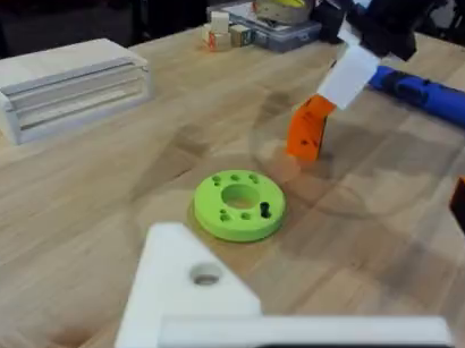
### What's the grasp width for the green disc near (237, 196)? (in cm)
8.6

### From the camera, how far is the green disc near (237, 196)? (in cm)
42.0

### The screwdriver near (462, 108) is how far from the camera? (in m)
0.578

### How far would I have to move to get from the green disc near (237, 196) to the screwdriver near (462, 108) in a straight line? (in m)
0.362

